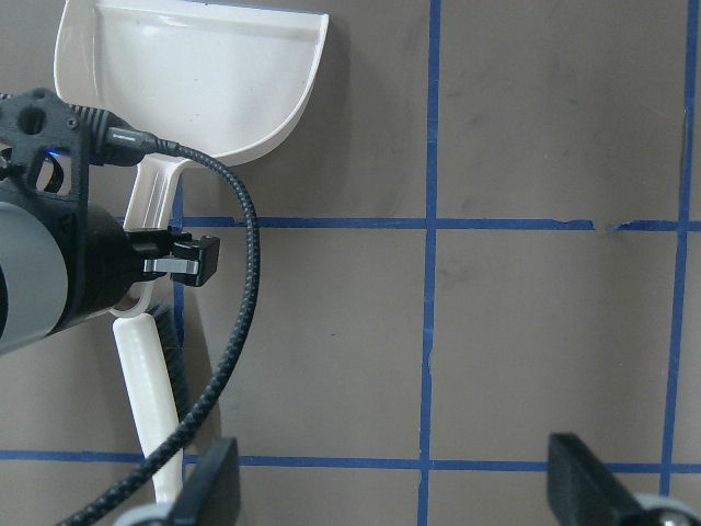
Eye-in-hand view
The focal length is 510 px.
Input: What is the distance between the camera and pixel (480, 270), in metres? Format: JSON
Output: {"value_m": 0.487}
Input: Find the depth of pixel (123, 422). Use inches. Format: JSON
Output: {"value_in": 20.1}
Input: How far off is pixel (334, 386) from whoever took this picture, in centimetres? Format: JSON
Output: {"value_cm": 50.1}
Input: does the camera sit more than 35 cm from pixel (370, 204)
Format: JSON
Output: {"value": true}
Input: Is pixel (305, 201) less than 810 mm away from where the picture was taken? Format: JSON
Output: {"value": true}
